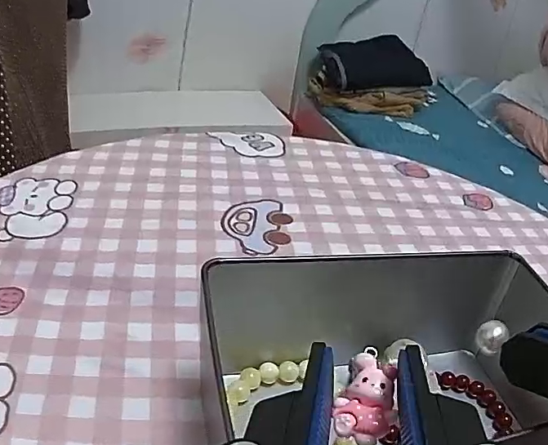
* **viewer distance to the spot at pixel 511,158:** 50.6 in.
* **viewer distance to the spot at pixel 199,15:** 54.4 in.
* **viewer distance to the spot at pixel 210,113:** 53.0 in.
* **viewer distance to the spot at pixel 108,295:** 10.1 in.
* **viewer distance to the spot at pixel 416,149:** 48.0 in.
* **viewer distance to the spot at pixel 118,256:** 11.3 in.
